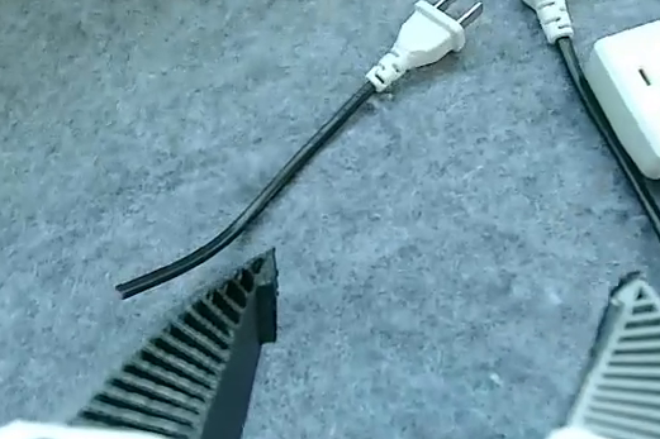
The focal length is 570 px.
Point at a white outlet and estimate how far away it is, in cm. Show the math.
Position in the image: (659, 91)
Endpoints: (646, 23), (646, 176)
Size in pixels = 176 - 23 = 153 px
Actual size ~ 5.1 cm
Distance = focal length * actual size / size in pixels = 570 * 5.1 / 153 = 19.0 cm
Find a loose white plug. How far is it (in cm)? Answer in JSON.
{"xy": [428, 30], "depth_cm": 21.8}
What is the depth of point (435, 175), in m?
0.21
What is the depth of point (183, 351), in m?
0.10
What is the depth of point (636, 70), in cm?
18.4
